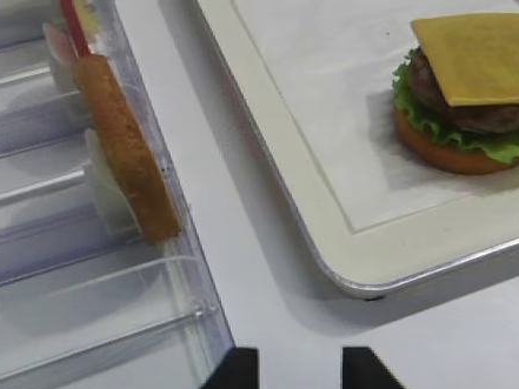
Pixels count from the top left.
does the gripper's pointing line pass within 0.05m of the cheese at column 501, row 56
No
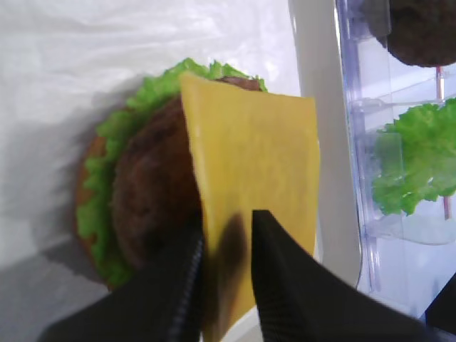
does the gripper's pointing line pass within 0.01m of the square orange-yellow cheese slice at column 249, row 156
No
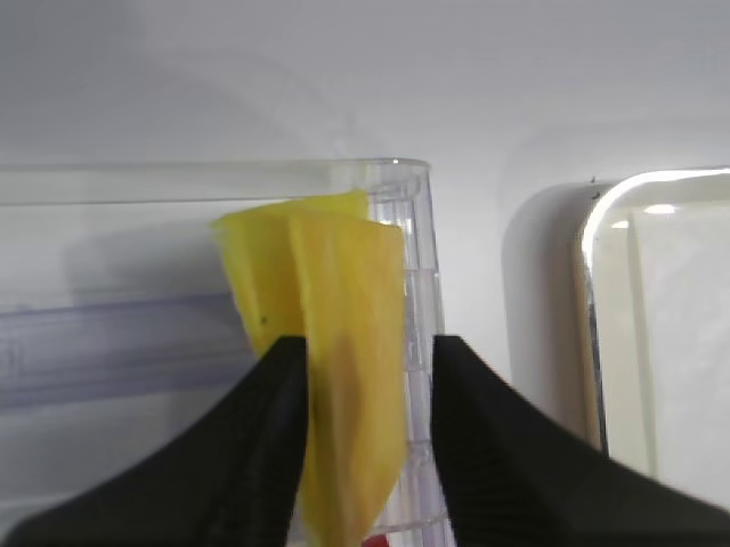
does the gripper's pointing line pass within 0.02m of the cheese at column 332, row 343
Yes
